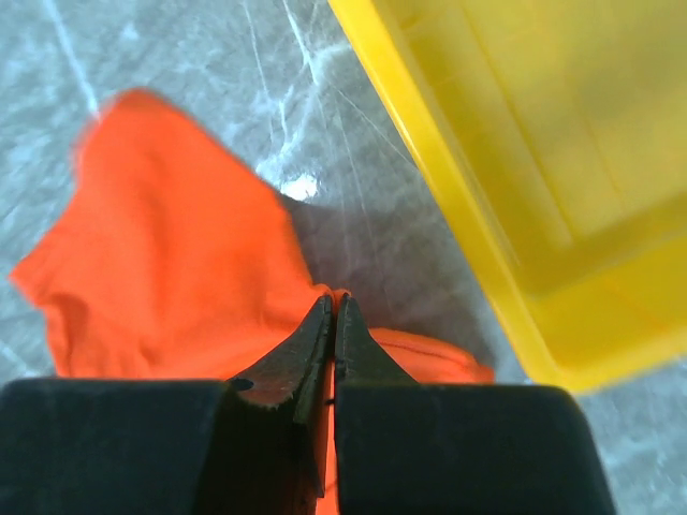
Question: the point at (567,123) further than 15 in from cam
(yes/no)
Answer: no

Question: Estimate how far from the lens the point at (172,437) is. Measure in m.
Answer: 0.031 m, roughly.

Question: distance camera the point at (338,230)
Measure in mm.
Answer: It's roughly 221 mm from the lens.

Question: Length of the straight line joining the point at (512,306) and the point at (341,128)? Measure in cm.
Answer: Best guess: 11.5 cm.

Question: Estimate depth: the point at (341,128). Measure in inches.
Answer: 8.1 in, roughly.

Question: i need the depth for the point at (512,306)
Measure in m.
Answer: Looks like 0.154 m.

